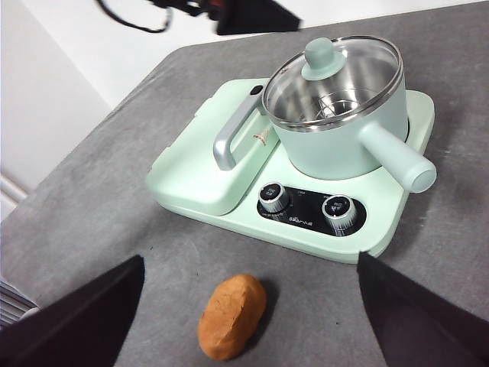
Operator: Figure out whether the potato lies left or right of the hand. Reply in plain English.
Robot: Left!
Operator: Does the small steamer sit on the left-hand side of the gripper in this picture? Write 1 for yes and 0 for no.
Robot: 0
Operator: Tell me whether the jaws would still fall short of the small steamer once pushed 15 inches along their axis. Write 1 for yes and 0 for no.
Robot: 0
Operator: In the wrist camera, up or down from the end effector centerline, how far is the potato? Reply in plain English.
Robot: It's 7.4 inches down.
